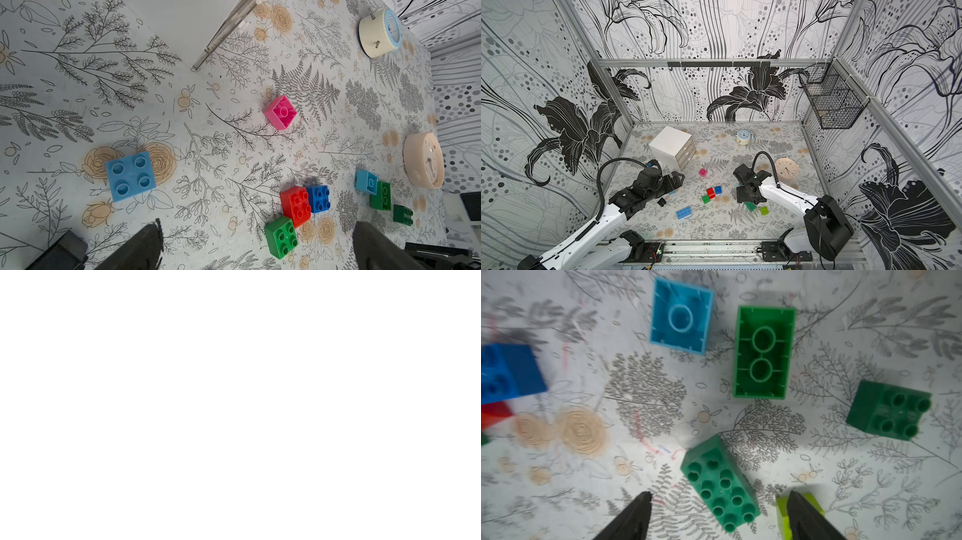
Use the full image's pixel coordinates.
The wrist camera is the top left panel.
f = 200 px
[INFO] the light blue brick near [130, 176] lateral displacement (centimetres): left: 10.3
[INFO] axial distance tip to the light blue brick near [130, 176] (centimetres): 6.7
